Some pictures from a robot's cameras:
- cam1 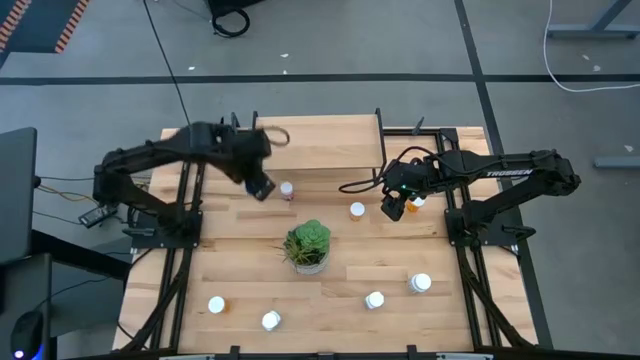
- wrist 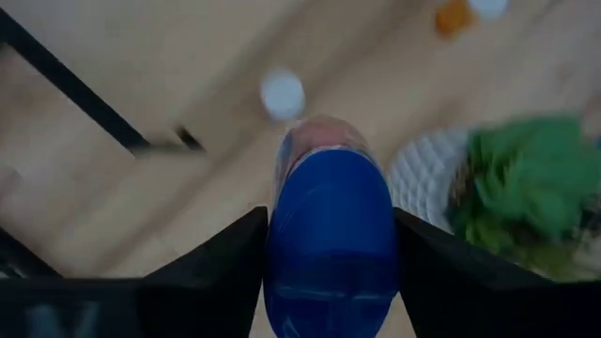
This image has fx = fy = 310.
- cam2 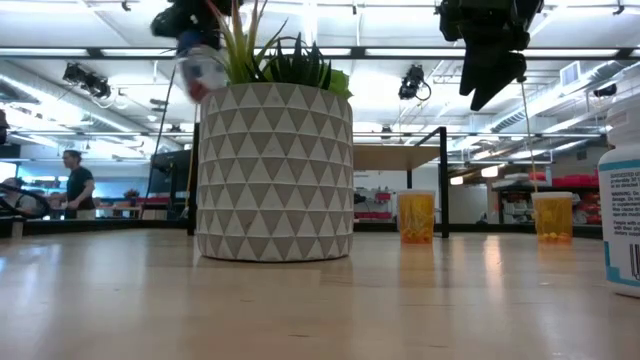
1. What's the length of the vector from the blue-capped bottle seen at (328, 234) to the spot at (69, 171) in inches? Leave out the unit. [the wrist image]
13.9
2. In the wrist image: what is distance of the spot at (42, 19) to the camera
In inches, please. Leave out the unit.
12.2
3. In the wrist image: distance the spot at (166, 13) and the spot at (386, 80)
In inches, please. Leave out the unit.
10.2
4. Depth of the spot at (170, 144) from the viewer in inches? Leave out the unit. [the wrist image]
13.3
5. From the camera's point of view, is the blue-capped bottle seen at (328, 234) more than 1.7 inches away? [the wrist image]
yes
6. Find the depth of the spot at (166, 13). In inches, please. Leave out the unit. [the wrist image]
12.9
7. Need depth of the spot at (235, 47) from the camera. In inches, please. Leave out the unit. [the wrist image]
13.4
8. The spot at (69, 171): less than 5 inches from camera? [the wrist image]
no
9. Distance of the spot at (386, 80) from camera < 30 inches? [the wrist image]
yes
